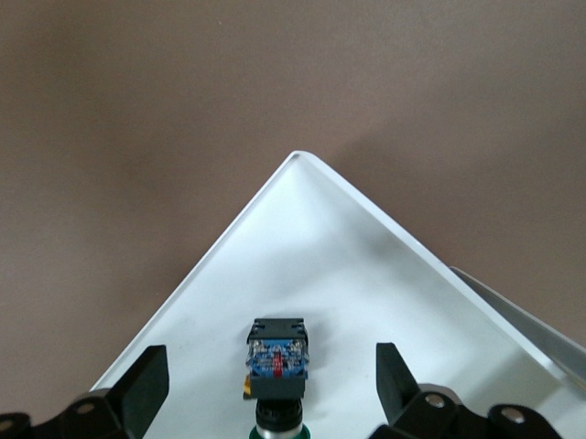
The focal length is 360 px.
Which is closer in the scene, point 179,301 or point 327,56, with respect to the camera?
point 179,301

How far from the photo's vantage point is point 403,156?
0.944ft

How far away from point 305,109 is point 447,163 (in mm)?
124

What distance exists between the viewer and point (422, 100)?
28.0 cm

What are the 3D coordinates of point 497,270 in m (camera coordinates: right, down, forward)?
(0.176, 0.043, 0.306)

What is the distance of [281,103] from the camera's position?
0.914ft

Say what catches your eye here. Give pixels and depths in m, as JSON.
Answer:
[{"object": "drawer", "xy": [302, 238], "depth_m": 0.219}, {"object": "green-capped button", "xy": [277, 352], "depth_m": 0.203}]

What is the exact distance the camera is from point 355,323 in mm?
234

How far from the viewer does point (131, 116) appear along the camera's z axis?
0.279 metres

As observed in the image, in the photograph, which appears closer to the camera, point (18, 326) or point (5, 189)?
point (5, 189)

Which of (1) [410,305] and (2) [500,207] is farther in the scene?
(2) [500,207]

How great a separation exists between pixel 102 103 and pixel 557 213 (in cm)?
38.5

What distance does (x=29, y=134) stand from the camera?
28.2cm

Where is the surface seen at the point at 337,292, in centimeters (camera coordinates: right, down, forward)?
(2.7, 4.6, 23.0)

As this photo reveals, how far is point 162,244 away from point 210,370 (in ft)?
0.377

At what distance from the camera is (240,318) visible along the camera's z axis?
23.0 cm

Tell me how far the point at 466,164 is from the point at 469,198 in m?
0.029

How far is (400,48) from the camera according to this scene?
10.71 inches
